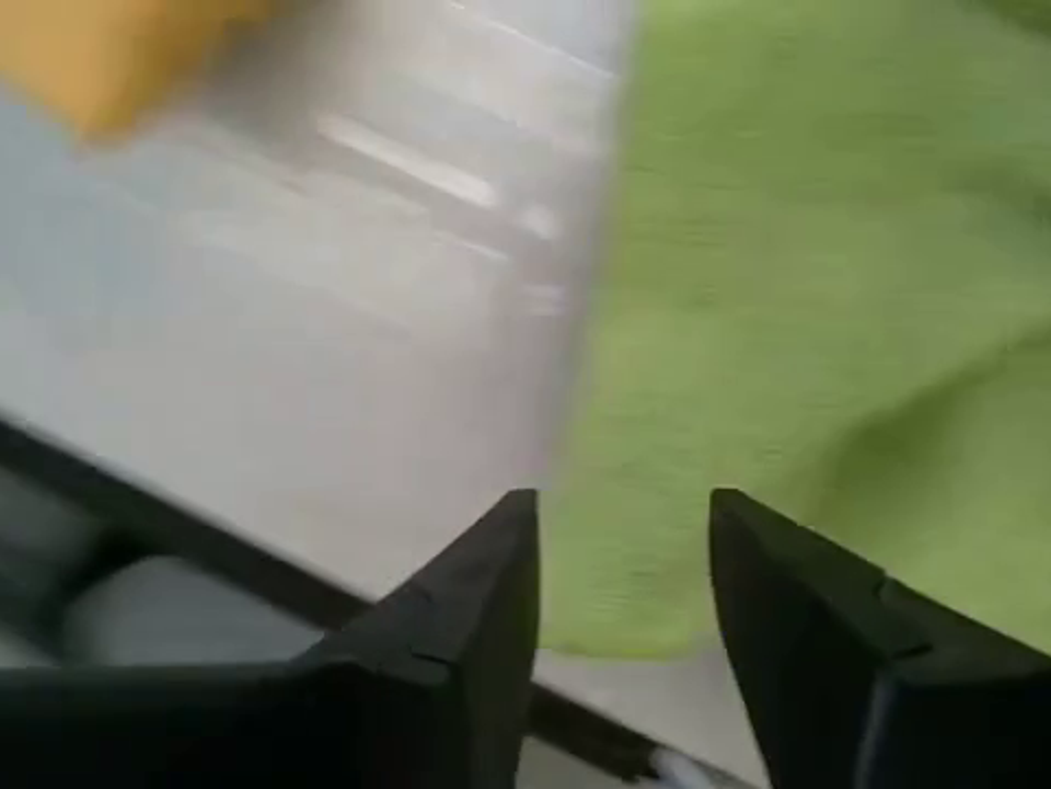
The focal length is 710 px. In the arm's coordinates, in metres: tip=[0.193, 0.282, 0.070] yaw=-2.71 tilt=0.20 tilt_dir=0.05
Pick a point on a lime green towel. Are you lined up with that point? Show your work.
Lime green towel: at (925, 318)
Spot straight below the gripper: (657, 400)
Gap right in the image: about 0.059 m
Gap up in the image: about 0.021 m
Image right, in the arm's axes = (cos(yaw), sin(yaw)) = (cos(-2.71), sin(-2.71)) = (-0.908, -0.418)
Image up, in the arm's axes = (-sin(yaw), cos(yaw)) = (0.418, -0.908)
Move = gap right * image right + gap up * image up = 0.059 * (-0.908, -0.418) + 0.021 * (0.418, -0.908) = (-0.045, -0.044) m
New position = tip + move = (0.193, 0.282) + (-0.045, -0.044) = (0.148, 0.238) m
Distance to move = sqrt((-0.045)^2 + (-0.044)^2) = 0.063 m
Lined up (within 0.02 m)? 0.063 >= 0.02, so no
